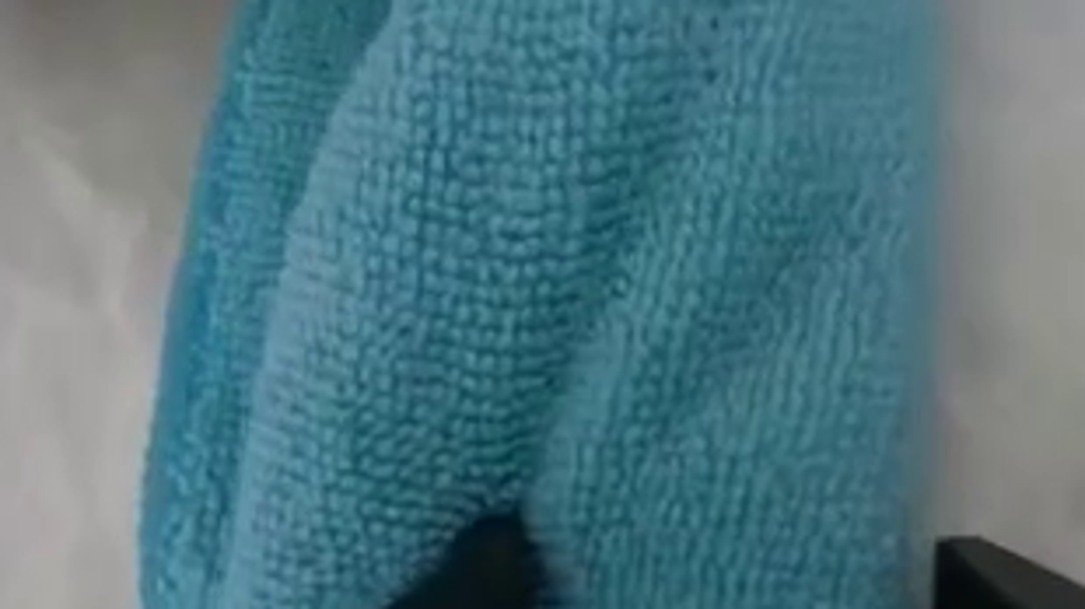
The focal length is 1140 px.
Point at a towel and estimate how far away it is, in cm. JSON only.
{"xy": [547, 295], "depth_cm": 10.4}
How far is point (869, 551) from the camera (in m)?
0.103
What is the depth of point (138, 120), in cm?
15.3
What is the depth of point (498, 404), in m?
0.103
